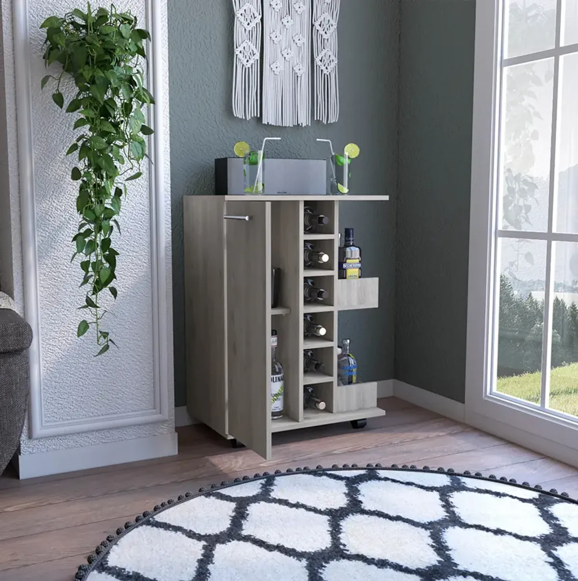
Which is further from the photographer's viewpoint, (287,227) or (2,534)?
(287,227)

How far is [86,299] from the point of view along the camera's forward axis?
233 cm

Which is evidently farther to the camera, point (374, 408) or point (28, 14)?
point (374, 408)

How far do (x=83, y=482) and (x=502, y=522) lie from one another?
50.0 inches

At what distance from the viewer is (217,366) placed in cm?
266

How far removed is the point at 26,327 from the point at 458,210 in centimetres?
168

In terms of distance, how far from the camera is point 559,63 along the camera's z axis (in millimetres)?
2504

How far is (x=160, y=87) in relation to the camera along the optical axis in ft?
8.17

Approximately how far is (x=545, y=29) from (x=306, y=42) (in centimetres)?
91

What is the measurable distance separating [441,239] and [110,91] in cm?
143

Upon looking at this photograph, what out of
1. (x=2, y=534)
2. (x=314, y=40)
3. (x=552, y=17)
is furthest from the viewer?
(x=314, y=40)

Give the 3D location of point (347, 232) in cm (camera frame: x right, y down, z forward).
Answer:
(22, -21, 281)

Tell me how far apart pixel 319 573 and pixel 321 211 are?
1.39m

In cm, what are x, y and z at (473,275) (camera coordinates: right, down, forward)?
(70, -6, 289)

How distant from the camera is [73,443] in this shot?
8.20 ft

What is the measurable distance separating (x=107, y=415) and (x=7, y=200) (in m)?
0.77

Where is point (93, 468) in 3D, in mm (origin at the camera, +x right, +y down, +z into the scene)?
(-650, 591, 2525)

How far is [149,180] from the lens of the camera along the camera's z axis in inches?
99.0

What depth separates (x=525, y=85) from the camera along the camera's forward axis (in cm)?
264

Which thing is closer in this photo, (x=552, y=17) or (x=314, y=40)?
(x=552, y=17)

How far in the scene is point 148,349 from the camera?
8.44 ft

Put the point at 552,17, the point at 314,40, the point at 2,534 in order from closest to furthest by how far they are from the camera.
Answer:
the point at 2,534 < the point at 552,17 < the point at 314,40

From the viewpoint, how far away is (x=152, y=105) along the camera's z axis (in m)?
2.48
